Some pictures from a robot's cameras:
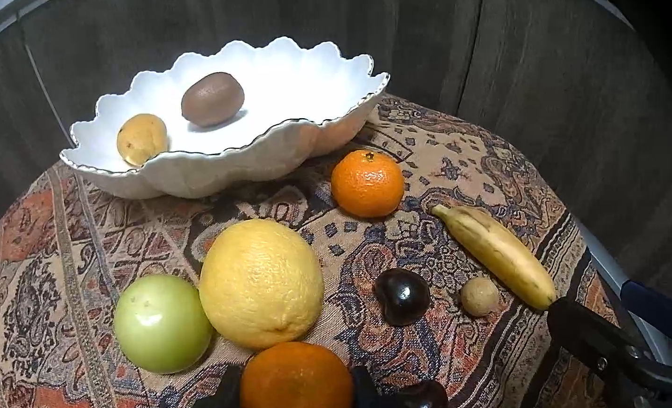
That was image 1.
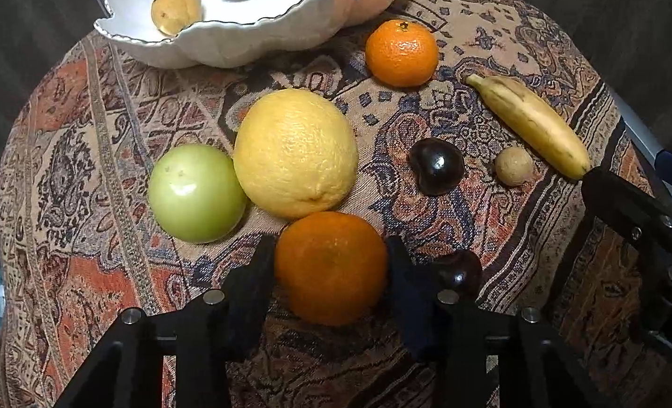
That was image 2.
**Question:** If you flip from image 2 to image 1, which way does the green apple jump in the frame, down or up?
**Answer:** Down

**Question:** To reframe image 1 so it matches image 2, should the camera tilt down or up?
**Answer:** Down

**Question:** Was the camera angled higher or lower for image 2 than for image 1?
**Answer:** Lower

